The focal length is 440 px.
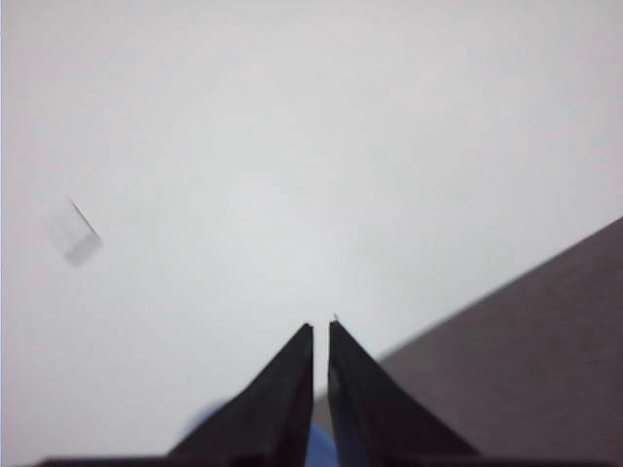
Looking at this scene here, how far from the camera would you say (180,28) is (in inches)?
30.38

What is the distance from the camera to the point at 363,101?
0.730 m

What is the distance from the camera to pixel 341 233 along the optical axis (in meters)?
0.762

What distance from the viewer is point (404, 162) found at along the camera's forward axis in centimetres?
72.5

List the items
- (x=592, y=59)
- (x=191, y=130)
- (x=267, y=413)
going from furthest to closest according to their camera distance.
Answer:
(x=191, y=130) → (x=592, y=59) → (x=267, y=413)

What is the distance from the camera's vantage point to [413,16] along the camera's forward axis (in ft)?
2.301

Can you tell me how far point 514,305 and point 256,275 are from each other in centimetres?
42.7

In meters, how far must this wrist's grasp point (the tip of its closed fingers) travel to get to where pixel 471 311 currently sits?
0.620

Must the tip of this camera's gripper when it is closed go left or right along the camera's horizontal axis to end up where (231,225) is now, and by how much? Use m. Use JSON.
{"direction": "left", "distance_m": 0.159}

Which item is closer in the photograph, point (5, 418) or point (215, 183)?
point (215, 183)

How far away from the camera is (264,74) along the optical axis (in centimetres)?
75.6

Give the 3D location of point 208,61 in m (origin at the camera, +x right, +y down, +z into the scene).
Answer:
(-0.192, -0.298, 0.769)

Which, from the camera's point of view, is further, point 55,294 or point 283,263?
point 55,294

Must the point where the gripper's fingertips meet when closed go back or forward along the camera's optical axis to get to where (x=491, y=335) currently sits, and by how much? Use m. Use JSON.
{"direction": "forward", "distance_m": 0.464}

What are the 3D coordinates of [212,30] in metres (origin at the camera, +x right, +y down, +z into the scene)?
(-0.184, -0.349, 0.764)

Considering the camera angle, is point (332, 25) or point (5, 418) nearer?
point (332, 25)

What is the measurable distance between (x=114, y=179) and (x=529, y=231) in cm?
72.2

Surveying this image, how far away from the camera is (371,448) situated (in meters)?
0.068

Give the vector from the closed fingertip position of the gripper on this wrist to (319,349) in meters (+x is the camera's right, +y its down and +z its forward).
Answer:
(0.000, 0.183, 0.669)

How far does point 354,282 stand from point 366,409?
697mm

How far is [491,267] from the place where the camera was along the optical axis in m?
0.718

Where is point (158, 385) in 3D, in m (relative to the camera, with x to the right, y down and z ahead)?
(-0.307, 0.293, 0.840)

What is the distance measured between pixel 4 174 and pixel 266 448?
0.975 m

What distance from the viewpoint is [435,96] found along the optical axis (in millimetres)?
703

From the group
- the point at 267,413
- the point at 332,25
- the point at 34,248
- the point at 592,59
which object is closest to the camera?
the point at 267,413

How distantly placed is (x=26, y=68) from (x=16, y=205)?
0.842 feet

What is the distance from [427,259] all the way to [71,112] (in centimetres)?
69.3
